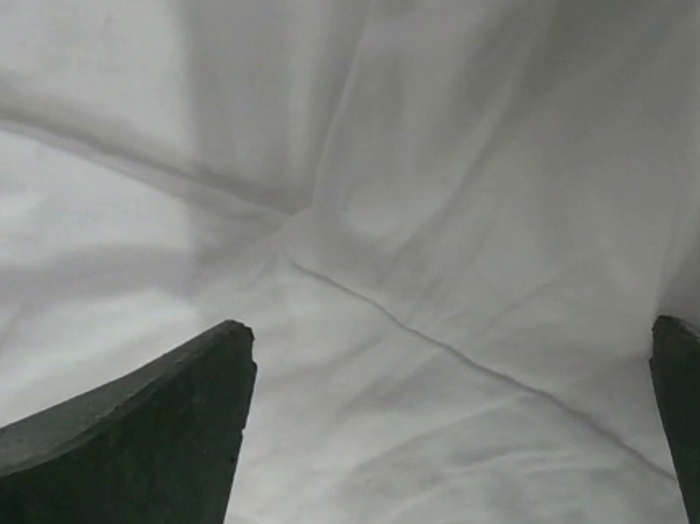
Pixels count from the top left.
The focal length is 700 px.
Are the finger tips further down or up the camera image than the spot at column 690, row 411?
up
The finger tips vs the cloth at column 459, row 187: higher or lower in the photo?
lower
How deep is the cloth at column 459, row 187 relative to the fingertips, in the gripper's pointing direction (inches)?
1 in
